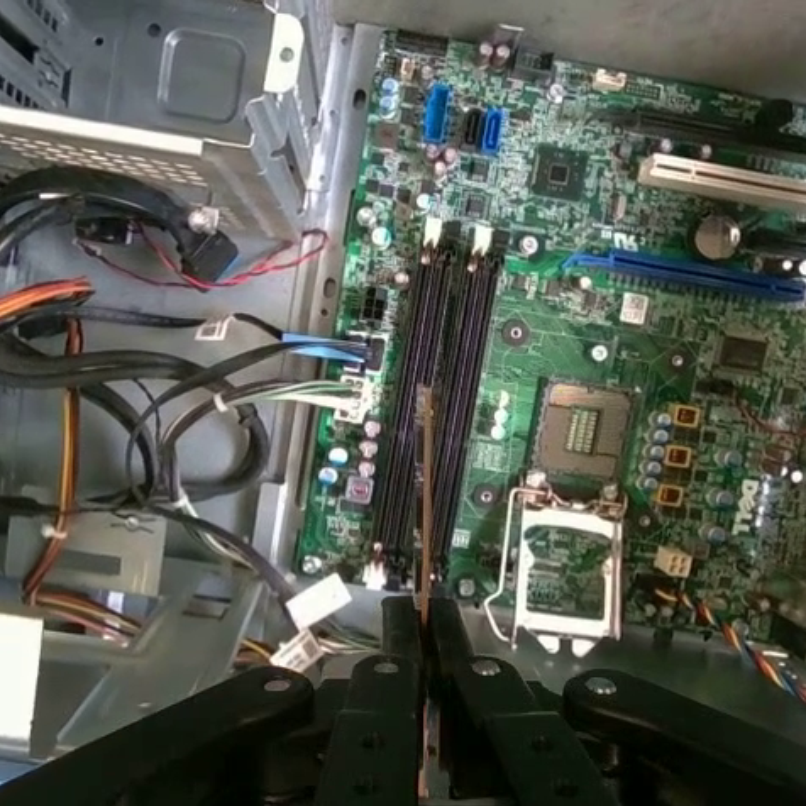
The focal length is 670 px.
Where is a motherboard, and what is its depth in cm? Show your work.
Location: (612, 270)
Opposite edges: (563, 638), (647, 77)
Size in the image = √((647 - 563)² + (638 - 77)²) = 567 px
Real size ≈ 24.8 cm
Depth = focal length × real size / size in the image = 670 × 24.8 / 567 = 29.3 cm
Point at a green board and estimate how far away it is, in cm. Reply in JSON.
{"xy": [664, 346], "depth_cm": 30.3}
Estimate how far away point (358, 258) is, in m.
0.292
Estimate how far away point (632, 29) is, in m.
0.263
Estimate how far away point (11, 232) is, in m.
0.190
